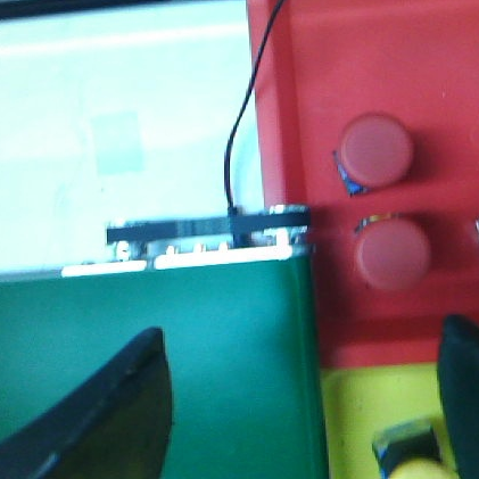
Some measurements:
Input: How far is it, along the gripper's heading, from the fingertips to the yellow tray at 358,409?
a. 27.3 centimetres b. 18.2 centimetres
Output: b
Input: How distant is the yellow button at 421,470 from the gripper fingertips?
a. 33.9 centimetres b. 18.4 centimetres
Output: b
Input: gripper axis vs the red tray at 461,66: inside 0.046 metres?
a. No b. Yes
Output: a
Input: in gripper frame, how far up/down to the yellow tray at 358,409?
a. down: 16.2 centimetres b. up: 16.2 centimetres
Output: a
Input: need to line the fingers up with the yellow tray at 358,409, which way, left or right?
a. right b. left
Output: a
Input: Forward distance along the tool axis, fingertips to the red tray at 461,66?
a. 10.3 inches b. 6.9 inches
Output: a
